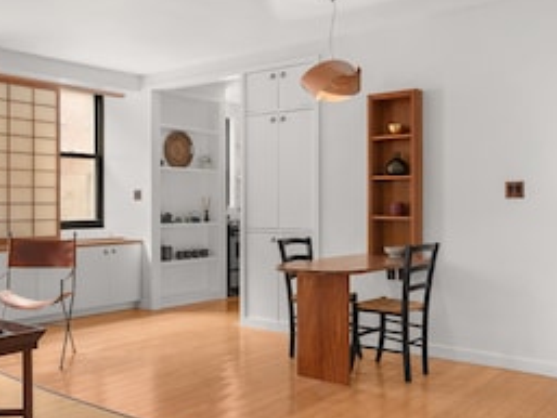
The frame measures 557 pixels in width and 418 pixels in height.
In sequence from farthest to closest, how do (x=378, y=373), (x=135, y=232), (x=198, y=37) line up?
(x=135, y=232) > (x=198, y=37) > (x=378, y=373)

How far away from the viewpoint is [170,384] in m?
4.24

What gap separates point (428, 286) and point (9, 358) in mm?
3116

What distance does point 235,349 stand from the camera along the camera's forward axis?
5.32 m

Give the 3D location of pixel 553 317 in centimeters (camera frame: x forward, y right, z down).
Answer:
(476, 185, 75)

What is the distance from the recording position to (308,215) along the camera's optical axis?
19.7 ft

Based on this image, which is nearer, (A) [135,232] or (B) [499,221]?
(B) [499,221]

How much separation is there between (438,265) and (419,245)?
520mm

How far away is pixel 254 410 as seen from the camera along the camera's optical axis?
148 inches

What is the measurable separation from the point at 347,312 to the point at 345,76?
156cm

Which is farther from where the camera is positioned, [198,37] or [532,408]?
[198,37]

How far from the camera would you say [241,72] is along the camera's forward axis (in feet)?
20.9

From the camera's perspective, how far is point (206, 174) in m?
8.01

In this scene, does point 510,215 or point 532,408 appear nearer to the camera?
point 532,408

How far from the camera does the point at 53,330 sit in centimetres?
589

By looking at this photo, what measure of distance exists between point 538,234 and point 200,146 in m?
4.30

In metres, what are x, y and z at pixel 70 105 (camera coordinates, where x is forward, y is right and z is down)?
(7.02, -2.36, -1.17)

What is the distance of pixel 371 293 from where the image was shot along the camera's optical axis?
18.2 feet

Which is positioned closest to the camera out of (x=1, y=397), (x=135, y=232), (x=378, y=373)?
(x=1, y=397)

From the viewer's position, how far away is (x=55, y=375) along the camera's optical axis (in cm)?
434

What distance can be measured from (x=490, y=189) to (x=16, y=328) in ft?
11.5

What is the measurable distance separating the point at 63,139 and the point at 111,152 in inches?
23.7

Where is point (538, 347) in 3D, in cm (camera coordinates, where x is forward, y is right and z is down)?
(483, 178, 97)
